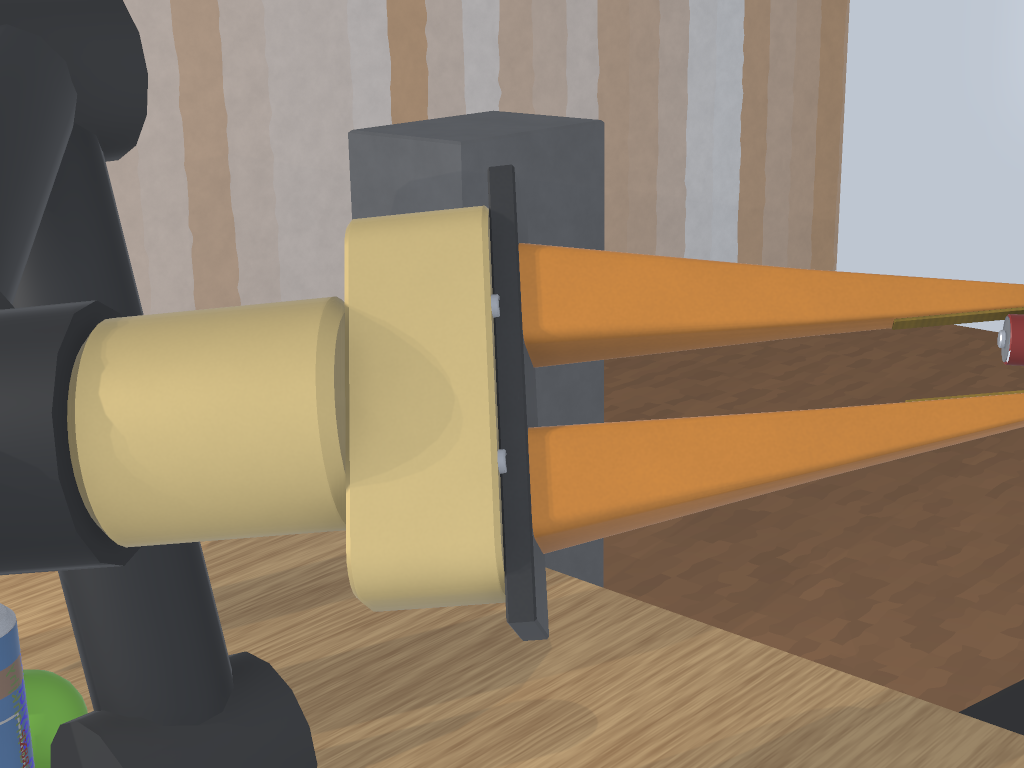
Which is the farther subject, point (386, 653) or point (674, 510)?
point (386, 653)

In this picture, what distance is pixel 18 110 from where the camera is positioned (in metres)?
0.494

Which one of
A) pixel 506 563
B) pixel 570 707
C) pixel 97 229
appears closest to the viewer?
pixel 506 563

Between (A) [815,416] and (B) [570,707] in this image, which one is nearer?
(A) [815,416]

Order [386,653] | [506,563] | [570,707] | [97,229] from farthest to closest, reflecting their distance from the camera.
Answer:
[386,653]
[570,707]
[97,229]
[506,563]

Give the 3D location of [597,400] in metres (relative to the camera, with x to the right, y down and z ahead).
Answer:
(0.136, 0.026, 2.316)

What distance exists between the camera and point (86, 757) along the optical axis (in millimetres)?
588

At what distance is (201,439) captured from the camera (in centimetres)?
29.3

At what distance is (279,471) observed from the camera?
0.962ft

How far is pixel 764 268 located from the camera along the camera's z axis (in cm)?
30.7

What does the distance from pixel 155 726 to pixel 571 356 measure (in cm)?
34.5

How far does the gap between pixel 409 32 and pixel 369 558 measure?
13.954 feet

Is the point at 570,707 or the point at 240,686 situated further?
the point at 570,707

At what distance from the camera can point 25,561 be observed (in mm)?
309

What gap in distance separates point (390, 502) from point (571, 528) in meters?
0.037

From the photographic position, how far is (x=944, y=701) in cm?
253.9

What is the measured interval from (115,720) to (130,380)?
0.330 meters

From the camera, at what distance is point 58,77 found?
21.75 inches

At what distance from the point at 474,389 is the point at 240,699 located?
1.167 ft

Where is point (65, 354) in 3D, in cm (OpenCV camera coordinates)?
(-9.2, -0.6, 30.2)

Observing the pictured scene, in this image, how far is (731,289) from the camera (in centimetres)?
30.5

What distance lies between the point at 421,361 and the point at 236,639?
2.361ft

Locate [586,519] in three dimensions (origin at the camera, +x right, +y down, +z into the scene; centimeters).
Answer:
(1.5, 2.7, 29.1)
